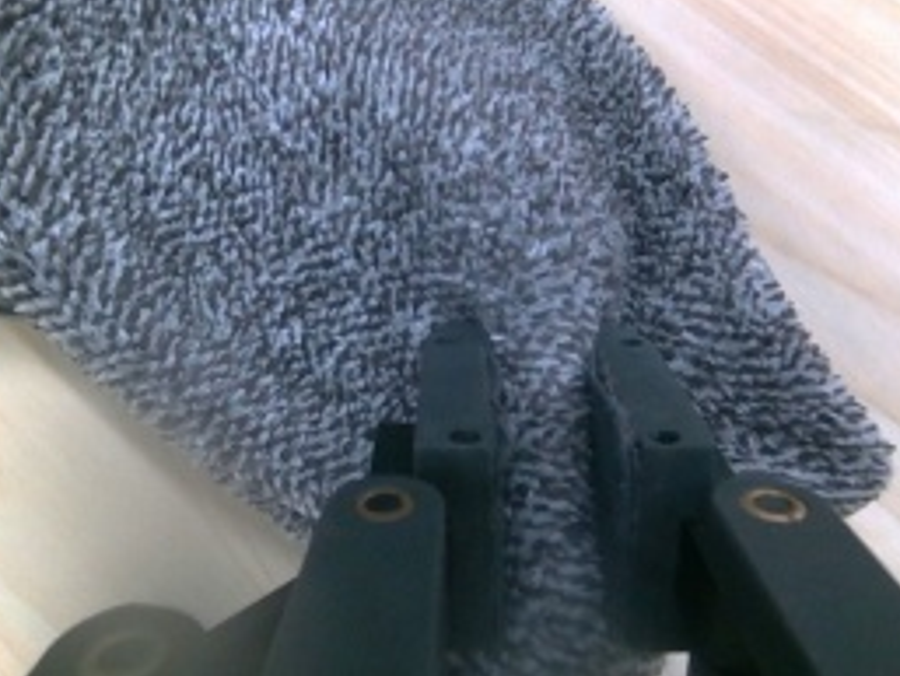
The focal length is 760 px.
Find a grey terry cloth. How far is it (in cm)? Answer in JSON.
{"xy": [271, 138], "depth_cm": 9.9}
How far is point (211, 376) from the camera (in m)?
0.09
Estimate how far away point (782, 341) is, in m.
0.10
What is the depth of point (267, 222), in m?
0.10
